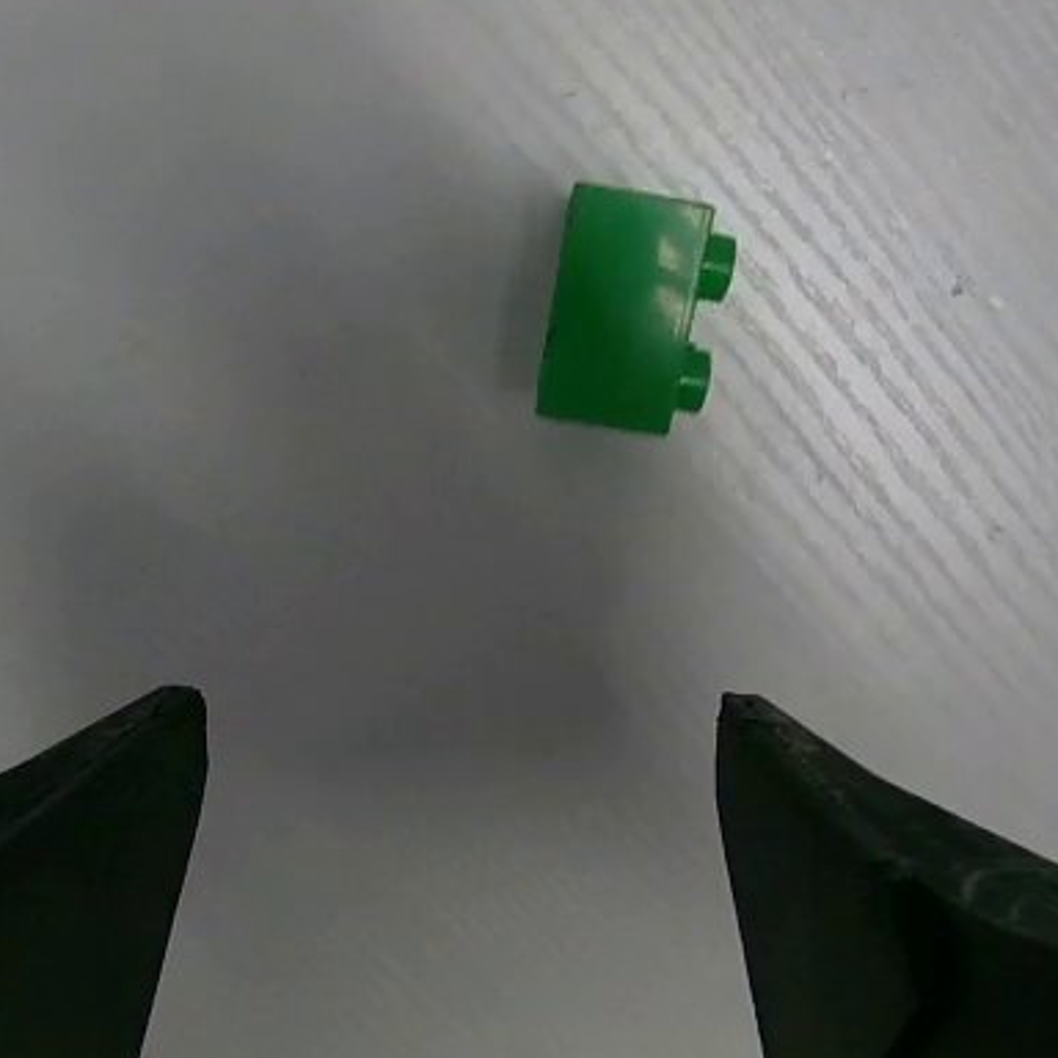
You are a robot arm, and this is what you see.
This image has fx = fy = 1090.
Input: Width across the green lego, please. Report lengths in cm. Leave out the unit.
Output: 1.9
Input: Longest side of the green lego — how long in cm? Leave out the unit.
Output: 3.1
